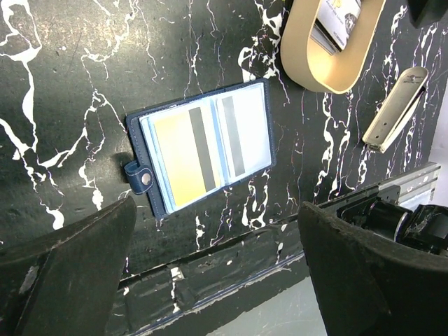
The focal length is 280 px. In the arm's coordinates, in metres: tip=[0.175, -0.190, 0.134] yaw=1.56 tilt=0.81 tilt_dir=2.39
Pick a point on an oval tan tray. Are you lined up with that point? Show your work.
Oval tan tray: pixel (327, 76)
Going straight down, the gripper lands at: (144, 159)
Gap right in the image ≈ 0.235 m
Gap up in the image ≈ 0.072 m
Image right, in the arm's axes = (cos(yaw), sin(yaw)) = (cos(1.56), sin(1.56)) = (0.011, 1.000)
Image up, in the arm's axes = (-sin(yaw), cos(yaw)) = (-1.000, 0.011)
Move = gap right · image right + gap up · image up = 0.235 · (0.011, 1.000) + 0.072 · (-1.000, 0.011) = (-0.069, 0.236) m
Target = tip + move = (0.175, -0.190) + (-0.069, 0.236) = (0.106, 0.046) m
Length of the move = √((-0.069)² + 0.236²) = 0.246 m
Lined up (within 0.02 m)? 0.246 ≥ 0.02, so no
